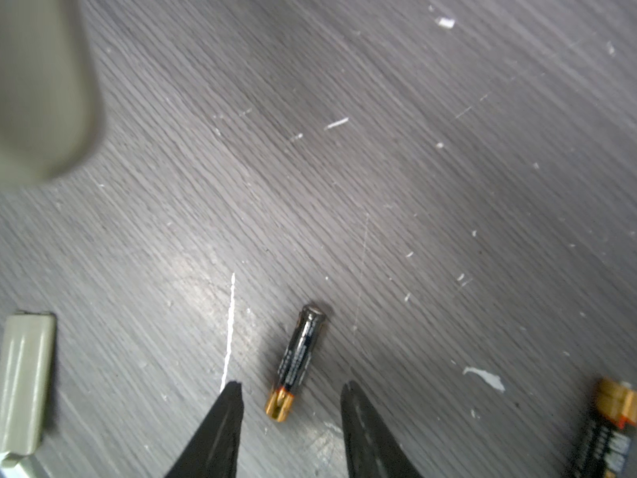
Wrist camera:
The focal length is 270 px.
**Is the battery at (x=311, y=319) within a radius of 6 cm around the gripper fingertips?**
Yep.

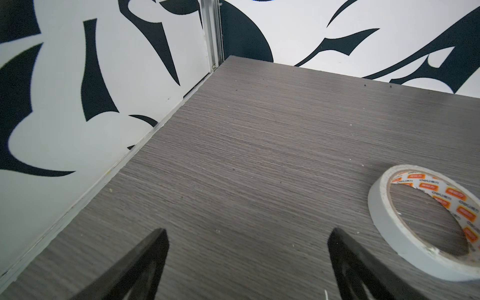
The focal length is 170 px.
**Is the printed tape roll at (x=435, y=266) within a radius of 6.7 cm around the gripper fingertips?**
Nope.

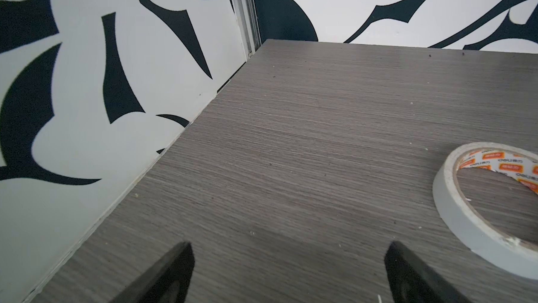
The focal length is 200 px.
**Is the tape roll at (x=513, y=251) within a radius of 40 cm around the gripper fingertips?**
Yep.

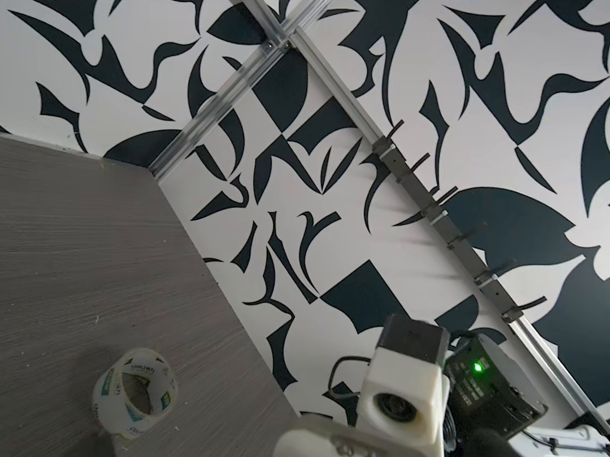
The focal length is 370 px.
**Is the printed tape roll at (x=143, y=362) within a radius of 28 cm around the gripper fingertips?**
Nope.

